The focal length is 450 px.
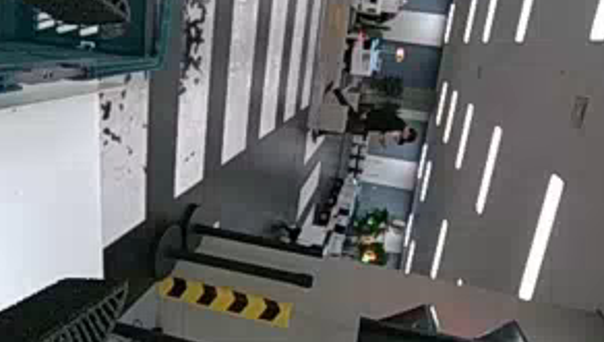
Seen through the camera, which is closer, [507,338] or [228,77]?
[507,338]

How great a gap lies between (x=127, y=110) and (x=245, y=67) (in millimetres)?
1579

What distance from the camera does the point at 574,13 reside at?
4199mm

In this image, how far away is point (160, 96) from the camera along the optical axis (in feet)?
7.426

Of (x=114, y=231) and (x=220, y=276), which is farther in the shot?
(x=220, y=276)

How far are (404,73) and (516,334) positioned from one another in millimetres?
12405

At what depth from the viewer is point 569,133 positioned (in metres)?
3.833

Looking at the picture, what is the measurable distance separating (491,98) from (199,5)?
5.660 metres

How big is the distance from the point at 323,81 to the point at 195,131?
463.7 cm

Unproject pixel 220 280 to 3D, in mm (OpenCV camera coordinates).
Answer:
(-501, 670, 2772)

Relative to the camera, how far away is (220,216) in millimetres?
3575

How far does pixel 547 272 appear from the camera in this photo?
3.843 m

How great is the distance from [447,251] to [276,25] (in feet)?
18.433

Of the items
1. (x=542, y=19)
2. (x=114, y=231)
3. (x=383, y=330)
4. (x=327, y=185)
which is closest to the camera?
(x=383, y=330)

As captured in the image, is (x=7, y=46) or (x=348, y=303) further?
(x=348, y=303)

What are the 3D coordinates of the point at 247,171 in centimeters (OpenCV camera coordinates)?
(-49.8, -0.4, 408.1)

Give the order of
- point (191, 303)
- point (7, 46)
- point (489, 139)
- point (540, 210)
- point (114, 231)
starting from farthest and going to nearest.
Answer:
point (489, 139), point (540, 210), point (191, 303), point (114, 231), point (7, 46)

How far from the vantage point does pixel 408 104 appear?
13698 mm

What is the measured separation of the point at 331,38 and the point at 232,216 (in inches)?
167.69

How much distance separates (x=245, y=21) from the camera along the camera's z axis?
10.666 feet

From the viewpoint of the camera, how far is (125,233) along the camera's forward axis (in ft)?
7.164

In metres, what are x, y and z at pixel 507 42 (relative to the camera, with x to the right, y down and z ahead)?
(2.990, -1.870, 6.453)

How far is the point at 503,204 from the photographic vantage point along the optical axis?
5388mm
